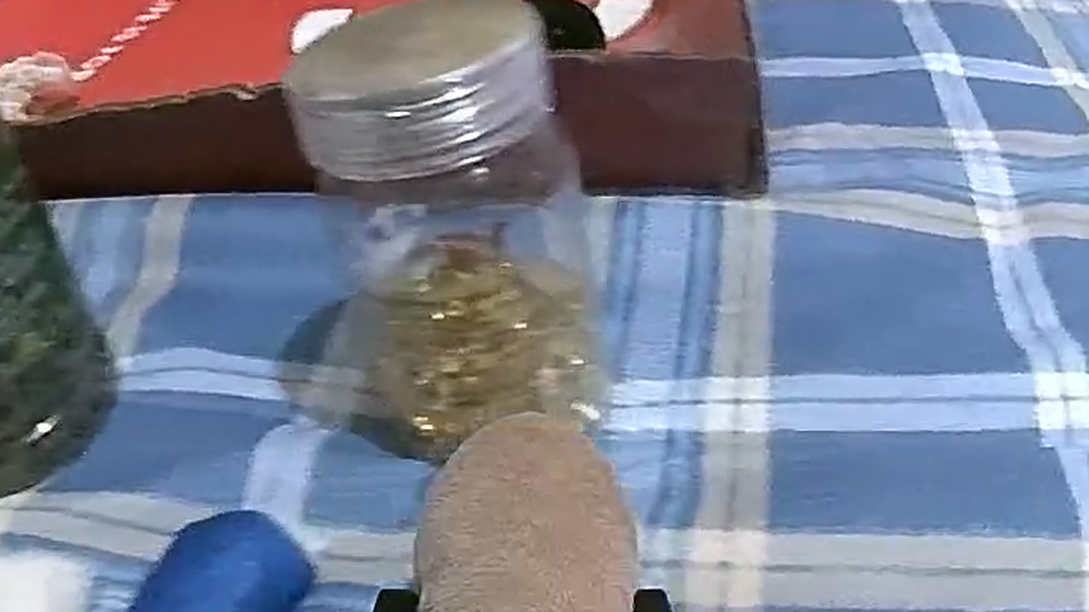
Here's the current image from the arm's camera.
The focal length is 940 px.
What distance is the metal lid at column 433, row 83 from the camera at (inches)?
4.9 in
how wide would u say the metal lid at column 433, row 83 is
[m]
0.039 m
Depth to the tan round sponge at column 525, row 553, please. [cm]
10.5 cm
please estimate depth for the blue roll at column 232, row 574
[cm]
14.6 cm
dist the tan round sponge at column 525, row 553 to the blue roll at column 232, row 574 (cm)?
6.4 cm
